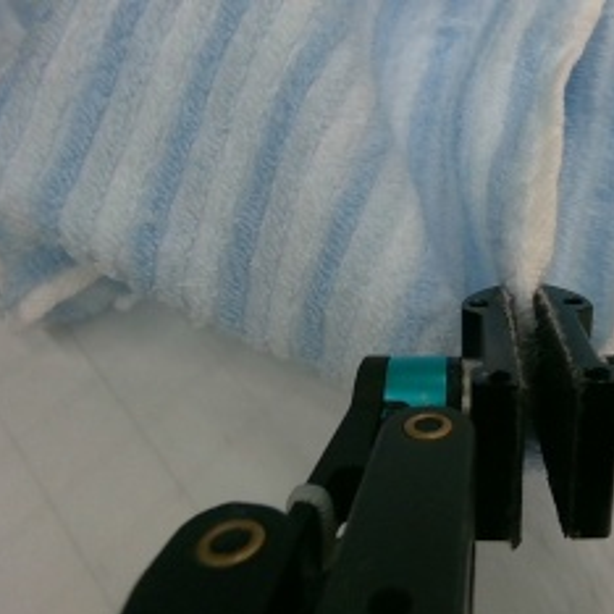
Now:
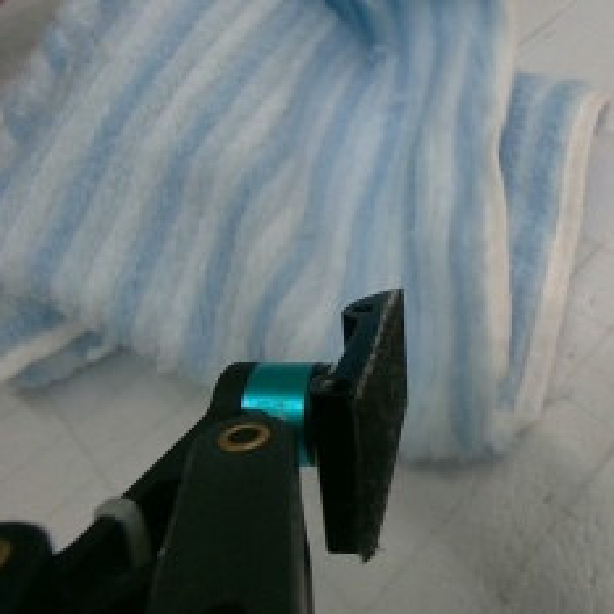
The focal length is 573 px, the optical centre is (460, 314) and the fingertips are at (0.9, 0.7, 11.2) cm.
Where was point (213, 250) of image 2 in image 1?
[243, 183]
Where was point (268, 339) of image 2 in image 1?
[331, 306]
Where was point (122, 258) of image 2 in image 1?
[136, 192]
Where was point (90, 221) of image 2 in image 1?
[101, 146]
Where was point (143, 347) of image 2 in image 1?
[171, 302]
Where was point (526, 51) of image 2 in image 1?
out of view
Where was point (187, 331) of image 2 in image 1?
[217, 287]
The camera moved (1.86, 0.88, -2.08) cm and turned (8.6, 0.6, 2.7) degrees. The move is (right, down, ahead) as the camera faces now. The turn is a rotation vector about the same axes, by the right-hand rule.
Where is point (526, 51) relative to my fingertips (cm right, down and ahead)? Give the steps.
Same point in image 1: out of view, so can't triangulate
Depth by eye: about 24.1 cm
Right of the camera = (x - centre x) * depth / focal length = (526 - 460) * 24.1 / 573 = 2.8 cm
Down from the camera = (y - centre y) * depth / focal length = (51 - 314) * 24.1 / 573 = -11.1 cm
From the fingertips = (right, down, depth) - fingertips = (2.8, -11.1, 24.1) - (0.9, 0.7, 11.2) = (1.9, -11.8, 12.9) cm
If I closed now, would that point be between the fingertips? no
